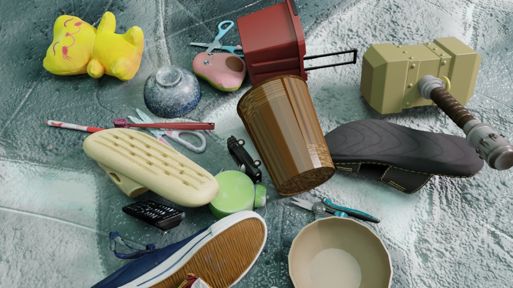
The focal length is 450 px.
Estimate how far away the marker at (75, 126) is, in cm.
85.4
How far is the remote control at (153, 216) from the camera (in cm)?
70.5
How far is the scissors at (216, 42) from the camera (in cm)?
96.2
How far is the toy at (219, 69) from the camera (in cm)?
89.2
